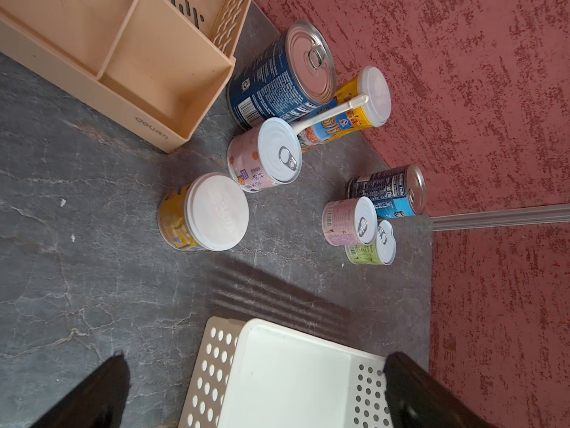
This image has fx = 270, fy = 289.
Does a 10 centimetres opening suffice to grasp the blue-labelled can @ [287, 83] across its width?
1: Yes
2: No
1
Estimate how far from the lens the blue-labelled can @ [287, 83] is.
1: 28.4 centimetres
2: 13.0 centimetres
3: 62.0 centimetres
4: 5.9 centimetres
1
